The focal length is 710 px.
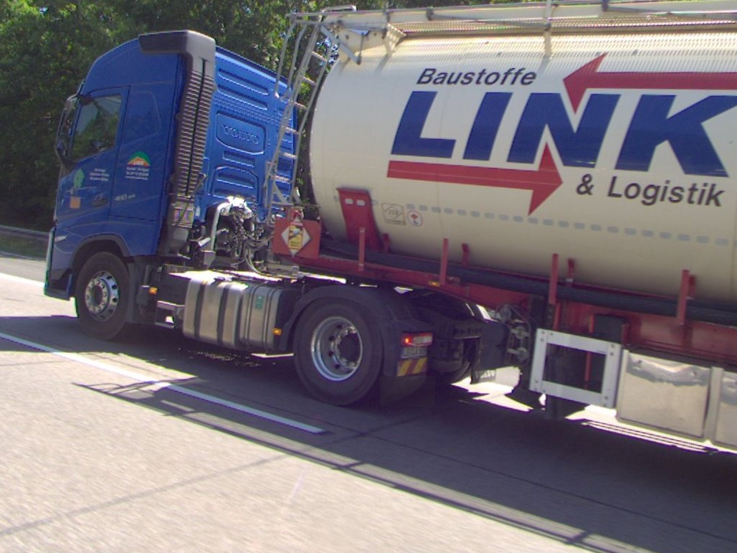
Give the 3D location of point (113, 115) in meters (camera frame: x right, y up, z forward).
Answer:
(-3.00, 1.83, 8.41)

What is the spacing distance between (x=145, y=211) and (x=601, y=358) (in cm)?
542

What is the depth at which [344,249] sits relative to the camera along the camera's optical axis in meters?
6.86

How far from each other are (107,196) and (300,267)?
2.51 m

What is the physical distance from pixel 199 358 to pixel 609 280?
487 cm

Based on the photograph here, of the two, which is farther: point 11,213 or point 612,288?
point 11,213

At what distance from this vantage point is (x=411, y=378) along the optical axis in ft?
22.1

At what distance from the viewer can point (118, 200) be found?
8.71 metres

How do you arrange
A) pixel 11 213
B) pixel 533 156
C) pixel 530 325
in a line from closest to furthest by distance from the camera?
pixel 533 156
pixel 530 325
pixel 11 213

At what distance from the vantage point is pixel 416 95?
6504mm

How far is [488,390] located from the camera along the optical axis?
7906 mm

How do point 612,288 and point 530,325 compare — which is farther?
point 530,325

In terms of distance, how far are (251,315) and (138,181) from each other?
225 centimetres

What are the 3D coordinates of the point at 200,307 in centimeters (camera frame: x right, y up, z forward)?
(-183, -32, 781)

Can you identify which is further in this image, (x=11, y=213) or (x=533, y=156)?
(x=11, y=213)

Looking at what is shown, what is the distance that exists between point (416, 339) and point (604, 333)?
1736mm

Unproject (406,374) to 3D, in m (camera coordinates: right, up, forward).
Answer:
(0.37, -0.91, 6.81)

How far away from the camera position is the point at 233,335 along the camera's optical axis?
7607 millimetres

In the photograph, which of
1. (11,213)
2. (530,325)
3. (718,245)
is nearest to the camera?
(718,245)

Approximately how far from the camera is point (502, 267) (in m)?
6.63

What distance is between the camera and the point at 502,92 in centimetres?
605

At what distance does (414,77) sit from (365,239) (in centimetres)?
154

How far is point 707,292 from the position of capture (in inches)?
220
